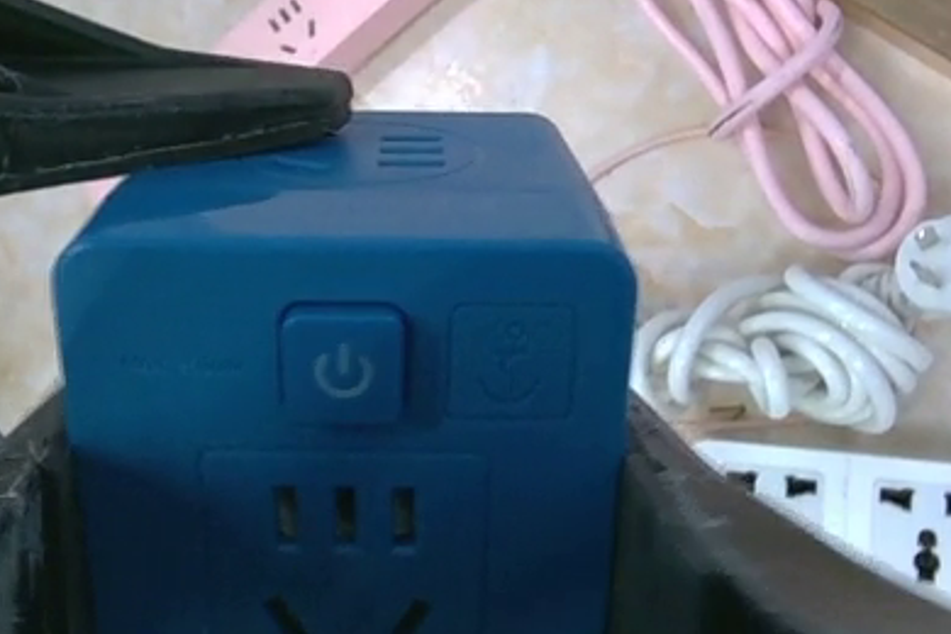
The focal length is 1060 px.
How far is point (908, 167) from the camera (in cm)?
36.1
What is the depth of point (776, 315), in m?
0.359
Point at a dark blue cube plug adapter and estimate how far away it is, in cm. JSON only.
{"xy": [347, 301], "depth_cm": 10.4}
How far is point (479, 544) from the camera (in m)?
0.112
